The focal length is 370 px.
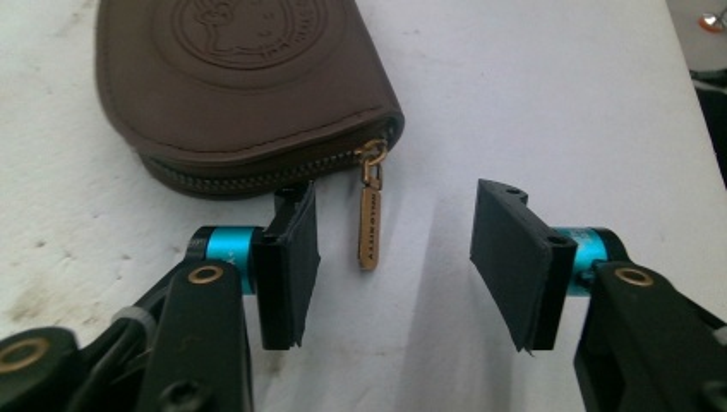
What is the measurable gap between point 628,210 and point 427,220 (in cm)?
7.1

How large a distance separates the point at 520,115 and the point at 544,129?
0.034 ft

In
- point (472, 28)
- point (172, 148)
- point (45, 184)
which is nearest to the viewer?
point (172, 148)

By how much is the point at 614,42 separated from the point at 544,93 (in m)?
0.054

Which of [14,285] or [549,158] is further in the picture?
[549,158]

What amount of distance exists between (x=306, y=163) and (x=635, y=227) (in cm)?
11.1

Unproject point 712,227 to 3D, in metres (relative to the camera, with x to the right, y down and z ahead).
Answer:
(0.120, 0.007, 0.127)

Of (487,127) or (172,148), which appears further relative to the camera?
(487,127)

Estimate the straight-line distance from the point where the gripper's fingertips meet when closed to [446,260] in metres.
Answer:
0.018

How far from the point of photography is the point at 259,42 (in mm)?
116

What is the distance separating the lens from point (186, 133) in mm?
99

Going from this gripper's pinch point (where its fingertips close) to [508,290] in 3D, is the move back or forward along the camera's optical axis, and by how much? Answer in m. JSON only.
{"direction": "back", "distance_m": 0.031}

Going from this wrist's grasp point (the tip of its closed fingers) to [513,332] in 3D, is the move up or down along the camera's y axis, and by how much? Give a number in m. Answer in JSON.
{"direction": "down", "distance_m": 0.020}

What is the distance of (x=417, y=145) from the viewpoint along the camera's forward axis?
0.441 feet

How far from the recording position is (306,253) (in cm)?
8.4

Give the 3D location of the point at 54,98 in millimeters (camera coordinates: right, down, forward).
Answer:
(-112, -39, 134)

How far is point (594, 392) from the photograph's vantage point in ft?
0.219

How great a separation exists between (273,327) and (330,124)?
2.24 inches

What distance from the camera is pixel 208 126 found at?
101mm

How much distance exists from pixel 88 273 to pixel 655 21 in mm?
256

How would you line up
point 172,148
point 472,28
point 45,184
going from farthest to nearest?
1. point 472,28
2. point 45,184
3. point 172,148

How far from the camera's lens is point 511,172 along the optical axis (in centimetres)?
13.2

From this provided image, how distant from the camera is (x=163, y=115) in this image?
101 millimetres

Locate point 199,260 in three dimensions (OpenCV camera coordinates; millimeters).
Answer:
(-32, 11, 73)

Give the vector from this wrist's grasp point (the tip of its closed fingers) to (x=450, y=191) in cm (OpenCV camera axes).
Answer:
(2.0, -1.2, 1.3)

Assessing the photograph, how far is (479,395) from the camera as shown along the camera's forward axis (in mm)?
98

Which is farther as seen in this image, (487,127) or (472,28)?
(472,28)
